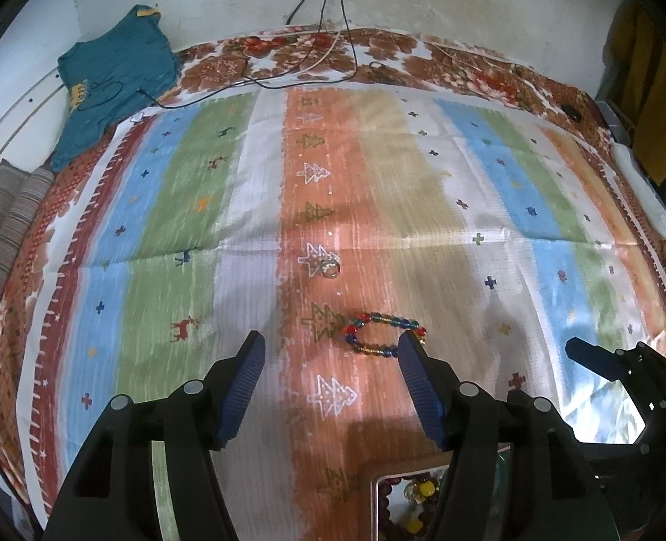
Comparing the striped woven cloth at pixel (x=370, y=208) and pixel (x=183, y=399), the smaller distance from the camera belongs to pixel (x=183, y=399).
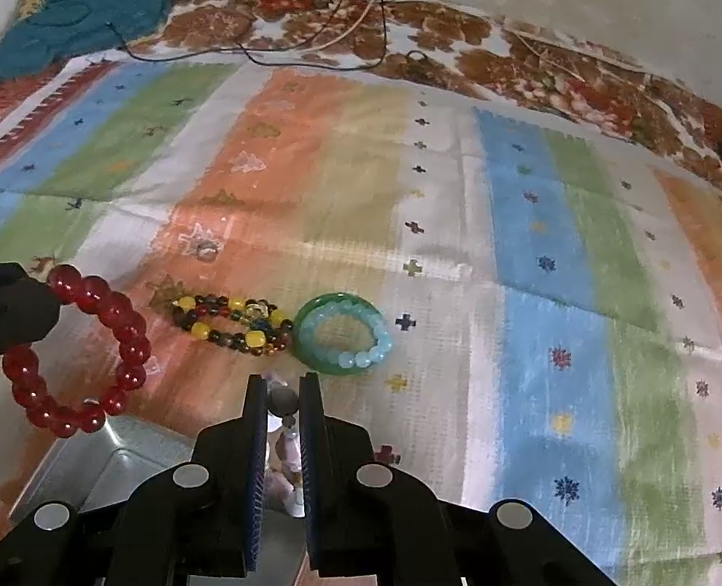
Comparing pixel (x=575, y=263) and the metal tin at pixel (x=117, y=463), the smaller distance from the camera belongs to the metal tin at pixel (x=117, y=463).
